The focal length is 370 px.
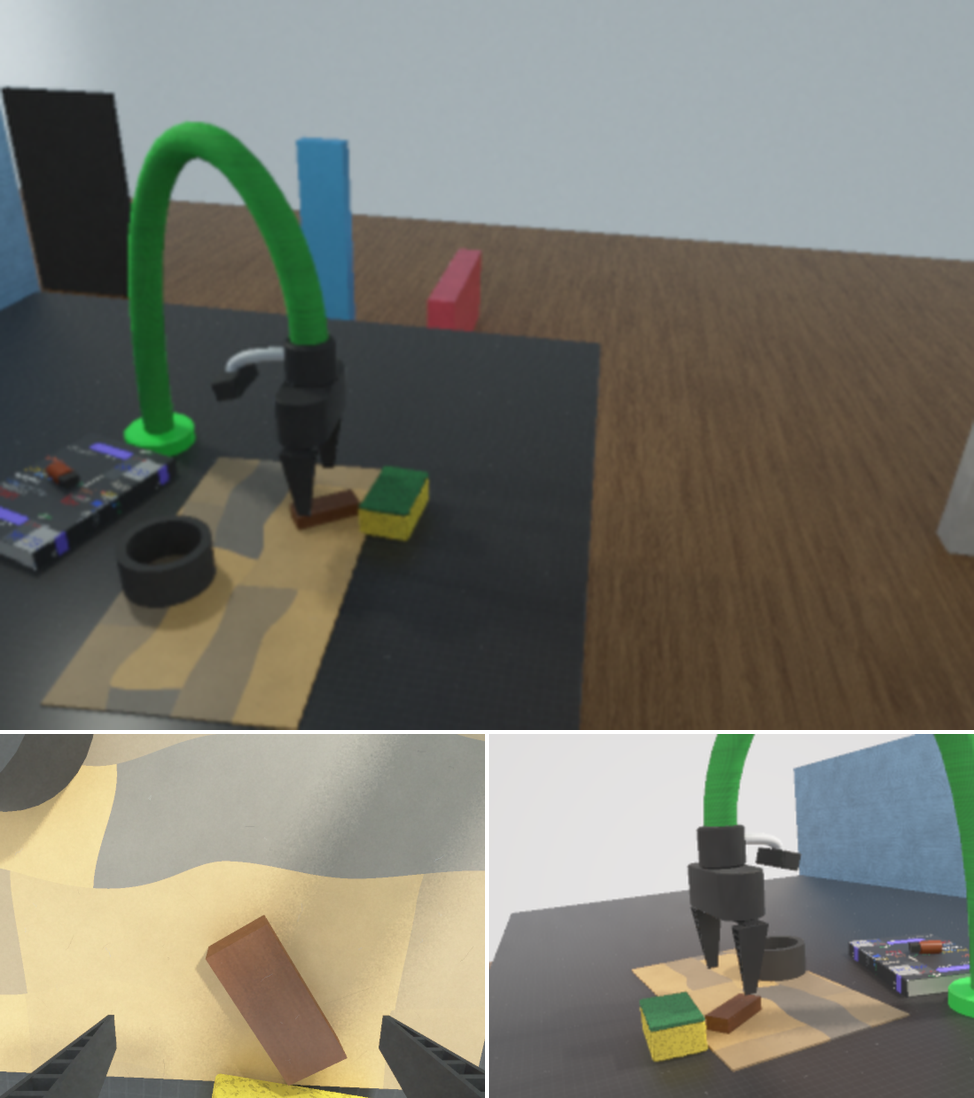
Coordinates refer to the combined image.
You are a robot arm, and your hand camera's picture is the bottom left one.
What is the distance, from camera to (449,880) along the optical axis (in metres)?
0.18

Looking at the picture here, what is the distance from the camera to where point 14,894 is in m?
0.18

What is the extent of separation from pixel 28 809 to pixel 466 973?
0.751 feet

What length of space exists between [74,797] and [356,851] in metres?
0.13

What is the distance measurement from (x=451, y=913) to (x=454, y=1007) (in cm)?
5.0

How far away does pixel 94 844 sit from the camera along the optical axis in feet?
0.57

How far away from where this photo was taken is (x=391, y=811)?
0.17 meters

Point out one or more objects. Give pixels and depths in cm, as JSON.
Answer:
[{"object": "block", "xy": [275, 1000], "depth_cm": 17.2}]

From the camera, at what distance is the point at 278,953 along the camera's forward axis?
16.7cm

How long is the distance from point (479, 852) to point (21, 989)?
0.787 ft

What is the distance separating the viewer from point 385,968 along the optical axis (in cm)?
18.9

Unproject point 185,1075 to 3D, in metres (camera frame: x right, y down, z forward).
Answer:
(-0.032, 0.091, 0.203)

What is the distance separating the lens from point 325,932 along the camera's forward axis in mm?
184

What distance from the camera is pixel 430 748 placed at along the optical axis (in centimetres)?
16.5

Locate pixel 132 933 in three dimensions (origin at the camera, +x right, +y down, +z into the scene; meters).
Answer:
(-0.056, 0.009, 0.184)
